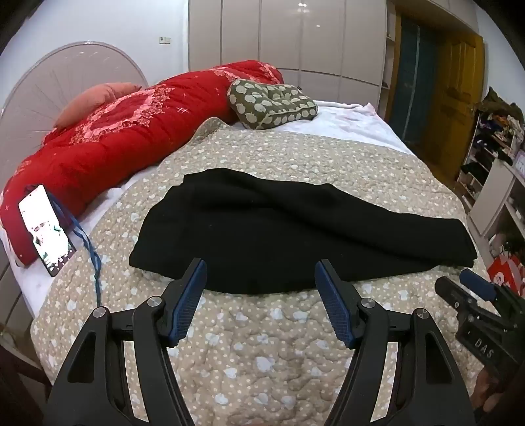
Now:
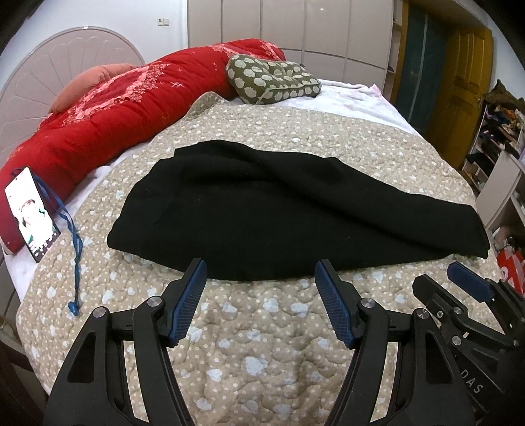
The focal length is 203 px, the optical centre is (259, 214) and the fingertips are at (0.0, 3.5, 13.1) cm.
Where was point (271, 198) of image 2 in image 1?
[274, 223]
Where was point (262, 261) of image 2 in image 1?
[268, 278]
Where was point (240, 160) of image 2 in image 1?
[244, 188]
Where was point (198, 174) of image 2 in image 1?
[208, 201]
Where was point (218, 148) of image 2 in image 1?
[224, 177]
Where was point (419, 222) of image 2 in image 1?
[406, 239]
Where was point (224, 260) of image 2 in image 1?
[235, 277]
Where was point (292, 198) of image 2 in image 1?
[292, 223]
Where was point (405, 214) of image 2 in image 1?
[393, 232]
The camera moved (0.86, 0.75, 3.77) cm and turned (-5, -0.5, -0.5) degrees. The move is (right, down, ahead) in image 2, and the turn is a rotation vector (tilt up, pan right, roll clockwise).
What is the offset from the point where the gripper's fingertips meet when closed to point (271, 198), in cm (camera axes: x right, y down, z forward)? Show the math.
Same point in image 1: (274, 223)
Lens distortion: small
Corrected for the turn = (274, 223) rotated by (5, 0.5, 0.5) degrees = (276, 205)
Disparity in y = 205 - 198 = 7 px, too small to triangulate
Estimated depth: about 24.5 cm
Right of the camera = (x - centre x) * depth / focal length = (271 - 259) * 24.5 / 203 = 1.4 cm
Down from the camera = (y - centre y) * depth / focal length = (198 - 214) * 24.5 / 203 = -1.9 cm
Offset = (right, down, depth) - fingertips = (1.4, -1.9, 24.5) - (0.0, 3.5, 13.1) = (1.4, -5.4, 11.4) cm
Between the fingers? no
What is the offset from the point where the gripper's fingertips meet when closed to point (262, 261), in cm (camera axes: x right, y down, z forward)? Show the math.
Same point in image 1: (268, 278)
Lens distortion: small
Corrected for the turn = (268, 278) rotated by (5, 0.5, 0.5) degrees = (269, 259)
Disparity in x = 269 - 262 = 7 px, too small to triangulate
Estimated depth: about 18.4 cm
Right of the camera = (x - centre x) * depth / focal length = (262 - 259) * 18.4 / 203 = 0.3 cm
Down from the camera = (y - centre y) * depth / focal length = (261 - 214) * 18.4 / 203 = 4.3 cm
Offset = (right, down, depth) - fingertips = (0.3, 4.3, 18.4) - (0.0, 3.5, 13.1) = (0.3, 0.8, 5.3) cm
Between the fingers? no
